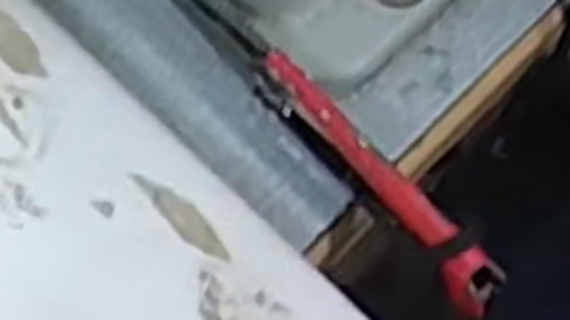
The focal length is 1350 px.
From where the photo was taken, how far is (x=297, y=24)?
29.5 centimetres

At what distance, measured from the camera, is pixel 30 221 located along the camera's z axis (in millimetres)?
269

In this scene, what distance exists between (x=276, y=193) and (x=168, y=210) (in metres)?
0.03

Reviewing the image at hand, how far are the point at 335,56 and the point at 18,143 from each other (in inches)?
2.84

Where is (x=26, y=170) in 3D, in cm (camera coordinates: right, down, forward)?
(-5.2, 0.2, 27.2)

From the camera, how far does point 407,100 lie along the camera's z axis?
1.005 feet

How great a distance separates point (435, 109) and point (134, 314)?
3.40 inches

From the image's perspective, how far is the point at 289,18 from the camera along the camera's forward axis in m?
0.29

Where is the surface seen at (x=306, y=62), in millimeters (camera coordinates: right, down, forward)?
(4, -21, 295)

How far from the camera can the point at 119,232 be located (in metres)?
0.27

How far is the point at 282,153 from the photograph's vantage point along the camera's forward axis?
298mm

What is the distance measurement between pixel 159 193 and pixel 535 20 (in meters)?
0.10

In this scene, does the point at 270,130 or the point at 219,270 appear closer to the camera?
the point at 219,270

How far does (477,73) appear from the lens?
311mm

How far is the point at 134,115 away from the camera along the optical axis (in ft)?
0.92

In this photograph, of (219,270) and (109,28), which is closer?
(219,270)

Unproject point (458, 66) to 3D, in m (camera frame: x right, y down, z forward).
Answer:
(0.039, -0.021, 0.311)

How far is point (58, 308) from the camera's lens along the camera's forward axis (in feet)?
0.87

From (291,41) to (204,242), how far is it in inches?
2.00
